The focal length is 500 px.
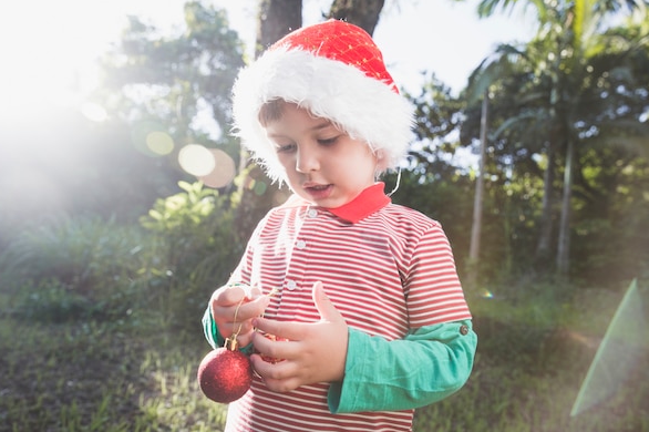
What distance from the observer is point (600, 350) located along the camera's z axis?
5.94 m

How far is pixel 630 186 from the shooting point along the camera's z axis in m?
16.4

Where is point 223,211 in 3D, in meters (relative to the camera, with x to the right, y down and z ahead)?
(-1.22, -0.06, 6.04)

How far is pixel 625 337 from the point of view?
7.49 meters

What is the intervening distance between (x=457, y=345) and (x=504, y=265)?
11.6m

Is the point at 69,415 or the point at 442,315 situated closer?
the point at 442,315

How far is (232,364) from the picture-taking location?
0.91 metres

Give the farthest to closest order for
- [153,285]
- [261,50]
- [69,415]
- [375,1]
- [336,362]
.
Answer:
[153,285] → [261,50] → [375,1] → [69,415] → [336,362]

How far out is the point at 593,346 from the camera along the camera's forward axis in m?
6.08

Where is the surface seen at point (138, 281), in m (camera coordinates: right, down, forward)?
(-2.24, 0.80, 6.04)

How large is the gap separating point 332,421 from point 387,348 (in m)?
0.23

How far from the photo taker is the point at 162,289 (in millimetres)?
5781

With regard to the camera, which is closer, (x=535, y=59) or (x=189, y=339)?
(x=189, y=339)

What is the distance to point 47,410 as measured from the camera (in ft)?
10.8

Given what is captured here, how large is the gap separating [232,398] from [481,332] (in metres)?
5.73

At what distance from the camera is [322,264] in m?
1.14

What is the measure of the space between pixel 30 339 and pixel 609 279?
13666mm

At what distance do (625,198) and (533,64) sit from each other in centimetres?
644

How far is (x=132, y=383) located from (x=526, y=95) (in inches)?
543

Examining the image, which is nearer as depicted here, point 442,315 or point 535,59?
point 442,315

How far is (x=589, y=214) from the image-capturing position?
16478 mm

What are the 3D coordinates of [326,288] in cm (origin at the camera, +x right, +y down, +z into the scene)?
(0, 16, 111)

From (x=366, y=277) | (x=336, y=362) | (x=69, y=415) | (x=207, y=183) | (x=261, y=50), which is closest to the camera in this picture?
(x=336, y=362)
